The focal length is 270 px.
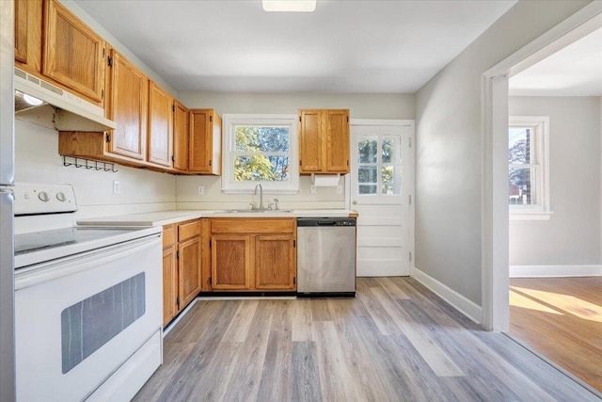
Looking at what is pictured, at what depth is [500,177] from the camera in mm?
2084

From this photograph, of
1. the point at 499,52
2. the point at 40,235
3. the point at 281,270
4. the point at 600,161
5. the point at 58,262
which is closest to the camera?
the point at 58,262

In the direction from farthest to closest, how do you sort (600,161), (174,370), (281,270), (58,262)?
(600,161), (281,270), (174,370), (58,262)

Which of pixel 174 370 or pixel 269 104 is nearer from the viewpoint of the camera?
pixel 174 370

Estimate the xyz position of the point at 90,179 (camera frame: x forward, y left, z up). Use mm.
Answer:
(1987, 1574, 162)

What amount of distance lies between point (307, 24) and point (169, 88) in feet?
6.56

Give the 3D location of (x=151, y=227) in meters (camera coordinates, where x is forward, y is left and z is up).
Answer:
(1.67, 0.94, -0.17)

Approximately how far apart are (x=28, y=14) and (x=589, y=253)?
5.73 meters

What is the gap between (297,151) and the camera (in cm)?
342

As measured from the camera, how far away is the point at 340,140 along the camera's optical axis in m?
3.14

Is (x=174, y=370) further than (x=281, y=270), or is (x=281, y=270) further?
(x=281, y=270)

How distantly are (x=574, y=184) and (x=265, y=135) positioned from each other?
4.09 metres

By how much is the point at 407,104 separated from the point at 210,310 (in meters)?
3.42

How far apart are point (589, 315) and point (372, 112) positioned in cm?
294

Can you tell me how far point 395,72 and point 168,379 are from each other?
335 centimetres

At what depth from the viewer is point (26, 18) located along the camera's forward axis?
1.23 metres

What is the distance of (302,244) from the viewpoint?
9.12 feet

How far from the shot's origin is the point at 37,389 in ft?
2.85

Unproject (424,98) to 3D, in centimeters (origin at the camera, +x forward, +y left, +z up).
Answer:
(326, -152, 126)

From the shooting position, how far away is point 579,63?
272cm

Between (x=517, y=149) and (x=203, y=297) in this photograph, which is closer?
(x=203, y=297)

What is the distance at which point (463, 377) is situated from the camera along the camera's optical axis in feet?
5.10

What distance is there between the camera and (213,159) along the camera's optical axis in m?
3.11
